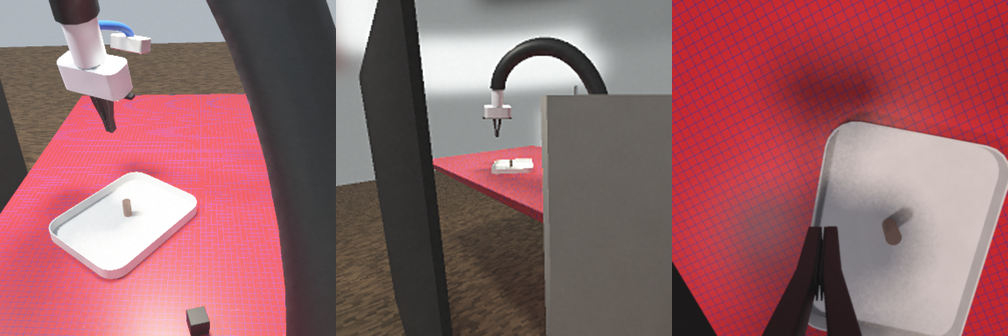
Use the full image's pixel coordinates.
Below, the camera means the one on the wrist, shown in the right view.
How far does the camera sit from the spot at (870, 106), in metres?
0.262 m
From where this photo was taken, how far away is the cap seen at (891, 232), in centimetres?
24.8 cm
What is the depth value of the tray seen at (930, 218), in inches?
10.9 in
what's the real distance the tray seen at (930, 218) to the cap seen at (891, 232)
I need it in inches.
2.1 in
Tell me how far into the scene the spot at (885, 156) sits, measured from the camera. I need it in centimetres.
26.7 cm
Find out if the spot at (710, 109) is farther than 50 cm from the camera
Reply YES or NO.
NO
